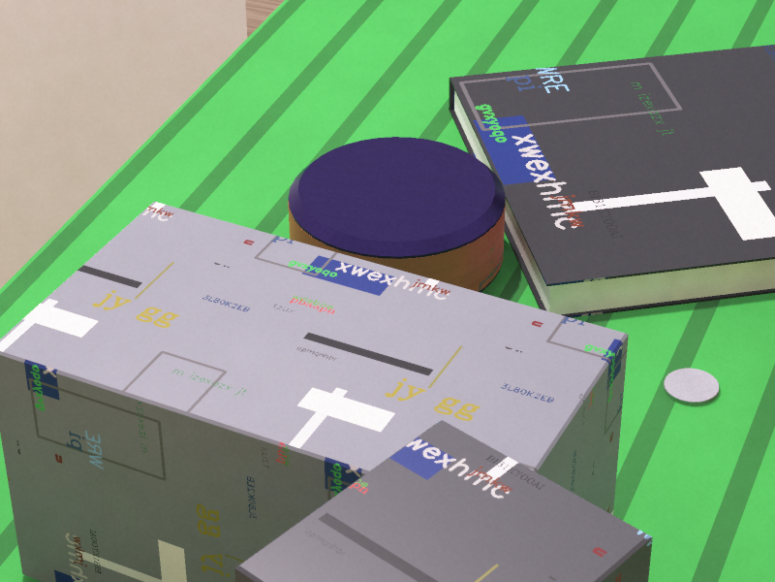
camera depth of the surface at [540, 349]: 56 cm.
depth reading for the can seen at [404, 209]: 72 cm.
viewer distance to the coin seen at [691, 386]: 69 cm.
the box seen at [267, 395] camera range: 54 cm.
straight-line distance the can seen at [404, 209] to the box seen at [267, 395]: 20 cm.
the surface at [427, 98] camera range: 87 cm.
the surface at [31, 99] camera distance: 127 cm.
